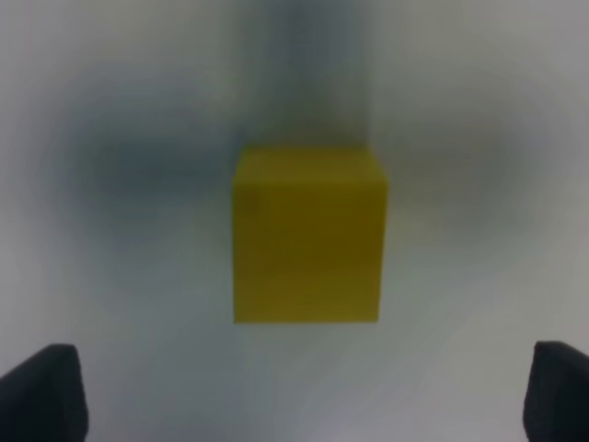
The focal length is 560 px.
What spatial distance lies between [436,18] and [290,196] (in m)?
0.072

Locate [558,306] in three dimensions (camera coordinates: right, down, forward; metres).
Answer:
(0.087, 0.027, 0.189)

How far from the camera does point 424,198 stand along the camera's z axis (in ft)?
0.584

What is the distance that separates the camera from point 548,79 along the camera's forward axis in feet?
0.550

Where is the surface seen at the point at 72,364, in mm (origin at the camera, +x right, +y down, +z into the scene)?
(-47, 29, 116)

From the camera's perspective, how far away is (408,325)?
0.626ft

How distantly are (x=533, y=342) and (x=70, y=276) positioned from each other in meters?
0.157

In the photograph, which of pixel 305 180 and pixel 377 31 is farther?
pixel 377 31

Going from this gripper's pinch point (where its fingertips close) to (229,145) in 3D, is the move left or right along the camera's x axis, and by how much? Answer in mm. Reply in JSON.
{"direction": "left", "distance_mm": 25}

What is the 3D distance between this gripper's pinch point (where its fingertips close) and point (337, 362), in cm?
7.4

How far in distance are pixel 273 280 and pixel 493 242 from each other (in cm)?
8.1

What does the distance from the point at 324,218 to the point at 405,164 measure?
4.9 centimetres

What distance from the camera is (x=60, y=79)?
0.168 metres

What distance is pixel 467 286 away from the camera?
187 millimetres

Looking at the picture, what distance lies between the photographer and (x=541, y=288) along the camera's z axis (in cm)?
18.7

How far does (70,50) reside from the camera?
16.5cm

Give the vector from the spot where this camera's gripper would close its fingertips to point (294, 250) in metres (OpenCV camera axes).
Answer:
(-0.005, -0.023, 0.016)

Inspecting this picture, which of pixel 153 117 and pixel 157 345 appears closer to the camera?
pixel 153 117

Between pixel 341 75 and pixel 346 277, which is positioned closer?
pixel 346 277

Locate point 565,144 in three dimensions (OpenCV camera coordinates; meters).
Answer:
(0.082, -0.025, 0.173)

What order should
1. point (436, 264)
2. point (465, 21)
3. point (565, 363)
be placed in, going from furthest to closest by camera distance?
1. point (436, 264)
2. point (465, 21)
3. point (565, 363)

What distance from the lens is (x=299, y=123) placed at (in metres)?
0.171

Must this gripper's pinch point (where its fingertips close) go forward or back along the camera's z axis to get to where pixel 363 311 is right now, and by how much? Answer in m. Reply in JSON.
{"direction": "forward", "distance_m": 0.021}

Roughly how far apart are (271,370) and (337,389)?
24 millimetres

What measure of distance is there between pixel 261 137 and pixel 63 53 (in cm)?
6.3

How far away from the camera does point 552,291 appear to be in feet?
0.614

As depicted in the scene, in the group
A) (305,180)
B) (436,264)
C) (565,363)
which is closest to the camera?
(565,363)
